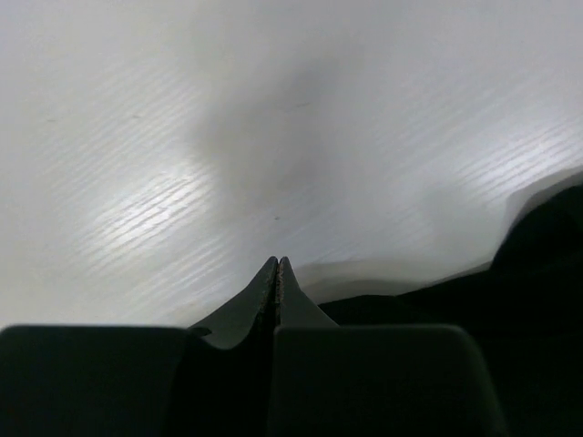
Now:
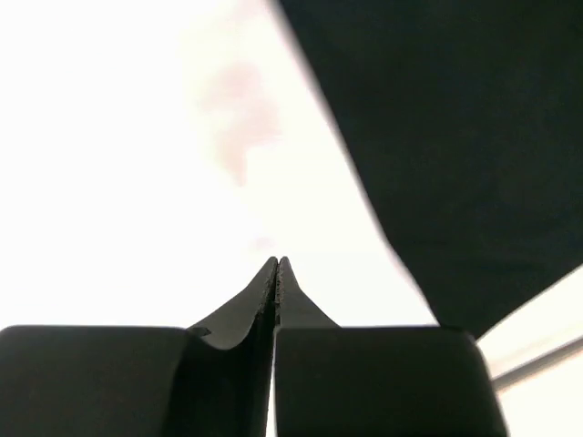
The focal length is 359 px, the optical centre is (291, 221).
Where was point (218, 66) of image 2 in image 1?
out of view
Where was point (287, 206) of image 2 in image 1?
out of view
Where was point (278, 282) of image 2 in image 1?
on the gripper
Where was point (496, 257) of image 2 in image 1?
out of view
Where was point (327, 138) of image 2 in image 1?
out of view
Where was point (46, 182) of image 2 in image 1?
out of view
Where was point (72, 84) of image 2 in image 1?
out of view
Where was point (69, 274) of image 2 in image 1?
out of view
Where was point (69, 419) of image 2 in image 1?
on the gripper
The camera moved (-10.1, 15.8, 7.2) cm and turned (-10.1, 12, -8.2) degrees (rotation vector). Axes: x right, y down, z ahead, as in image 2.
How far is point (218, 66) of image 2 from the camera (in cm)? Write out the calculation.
Same point in image 1: out of view, so can't triangulate
Estimated depth: about 15.0 cm
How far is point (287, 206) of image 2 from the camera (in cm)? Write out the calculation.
Same point in image 1: out of view, so can't triangulate
Estimated depth: about 19.1 cm
